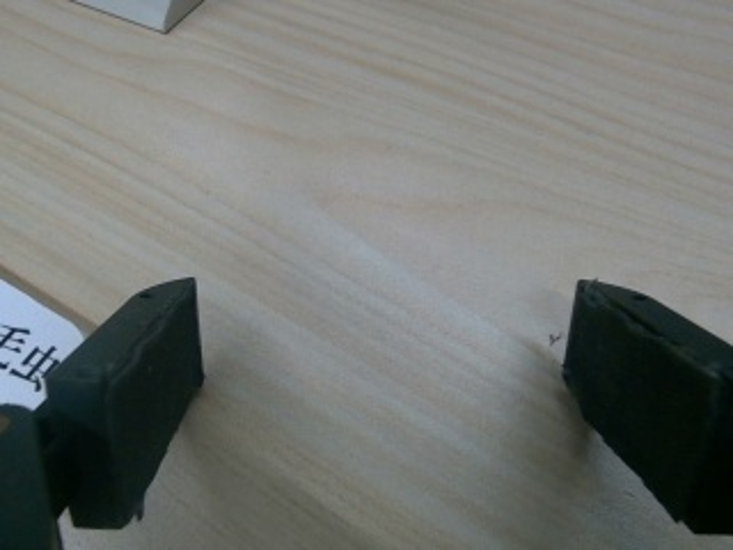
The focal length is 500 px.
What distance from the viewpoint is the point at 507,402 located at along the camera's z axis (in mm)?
103

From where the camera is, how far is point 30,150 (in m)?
0.132

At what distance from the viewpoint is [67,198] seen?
0.124 meters

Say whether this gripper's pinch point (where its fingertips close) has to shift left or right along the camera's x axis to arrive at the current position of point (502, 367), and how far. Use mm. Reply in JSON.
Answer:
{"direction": "right", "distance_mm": 26}

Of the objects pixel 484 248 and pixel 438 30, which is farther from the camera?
pixel 438 30

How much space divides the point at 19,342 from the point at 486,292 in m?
0.100

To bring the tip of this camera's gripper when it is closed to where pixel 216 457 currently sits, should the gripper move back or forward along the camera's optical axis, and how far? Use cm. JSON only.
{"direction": "back", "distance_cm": 1.8}

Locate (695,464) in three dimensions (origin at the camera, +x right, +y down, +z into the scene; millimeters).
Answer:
(40, 23, 63)

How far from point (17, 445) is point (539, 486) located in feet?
0.281

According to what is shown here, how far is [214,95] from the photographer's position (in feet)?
0.475

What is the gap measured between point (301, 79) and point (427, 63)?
0.039 m

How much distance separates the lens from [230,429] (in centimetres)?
9.8

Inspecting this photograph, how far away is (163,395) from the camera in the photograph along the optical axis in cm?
7.3

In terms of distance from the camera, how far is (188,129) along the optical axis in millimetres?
137

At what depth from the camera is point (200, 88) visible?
0.146 m

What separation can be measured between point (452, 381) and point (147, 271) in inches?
2.90

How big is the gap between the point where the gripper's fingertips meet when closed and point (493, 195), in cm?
4.4

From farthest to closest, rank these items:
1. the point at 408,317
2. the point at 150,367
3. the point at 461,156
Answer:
the point at 461,156 → the point at 408,317 → the point at 150,367

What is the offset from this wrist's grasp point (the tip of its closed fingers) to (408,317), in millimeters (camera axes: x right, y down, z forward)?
(7, 3, -1)

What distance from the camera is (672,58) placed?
159 millimetres

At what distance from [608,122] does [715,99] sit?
35mm

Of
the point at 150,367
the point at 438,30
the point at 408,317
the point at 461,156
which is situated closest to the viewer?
the point at 150,367

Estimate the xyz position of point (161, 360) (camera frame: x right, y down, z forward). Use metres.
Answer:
(-0.030, 0.013, 0.072)

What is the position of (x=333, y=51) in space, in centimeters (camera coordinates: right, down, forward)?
(-1.1, -7.0, 15.6)

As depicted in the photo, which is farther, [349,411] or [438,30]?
[438,30]

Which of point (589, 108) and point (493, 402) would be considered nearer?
point (493, 402)

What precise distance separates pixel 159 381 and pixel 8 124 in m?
0.113
